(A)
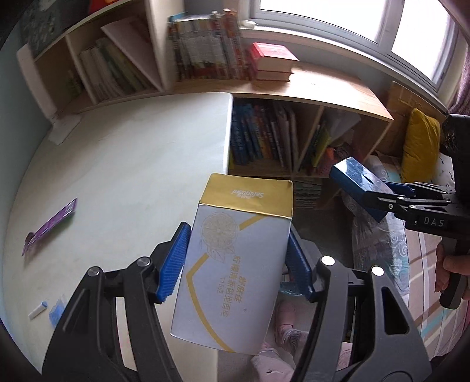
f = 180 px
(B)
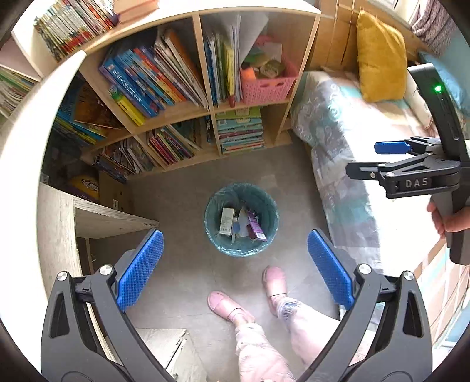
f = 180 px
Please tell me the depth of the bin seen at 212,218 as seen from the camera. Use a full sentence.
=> The camera is separated from the bin seen at 212,218 by 63.1 cm.
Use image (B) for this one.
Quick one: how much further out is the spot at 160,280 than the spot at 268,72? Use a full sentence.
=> Relative to the camera, the spot at 160,280 is deeper than the spot at 268,72 by 22.6 cm.
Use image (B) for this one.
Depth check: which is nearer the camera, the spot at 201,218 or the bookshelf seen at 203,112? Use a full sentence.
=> Between the spot at 201,218 and the bookshelf seen at 203,112, the one that comes first in depth is the bookshelf seen at 203,112.
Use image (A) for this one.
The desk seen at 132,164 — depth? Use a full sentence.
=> From the lens, the desk seen at 132,164 is about 27.0 cm away.
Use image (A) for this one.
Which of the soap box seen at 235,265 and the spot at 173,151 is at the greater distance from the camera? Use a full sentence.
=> Measured from the camera, the farther of the soap box seen at 235,265 and the spot at 173,151 is the spot at 173,151.
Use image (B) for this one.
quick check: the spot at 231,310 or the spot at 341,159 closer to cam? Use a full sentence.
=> Between the spot at 231,310 and the spot at 341,159, the one that comes first in depth is the spot at 341,159.
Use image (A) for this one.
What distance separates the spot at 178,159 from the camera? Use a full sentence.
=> Relative to the camera, the spot at 178,159 sits at a depth of 27.4 cm.
